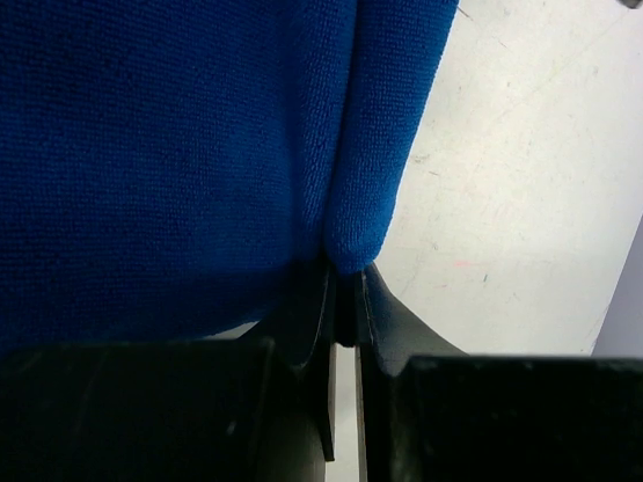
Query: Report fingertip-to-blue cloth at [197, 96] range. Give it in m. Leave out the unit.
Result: 0.071
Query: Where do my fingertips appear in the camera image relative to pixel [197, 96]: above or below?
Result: below
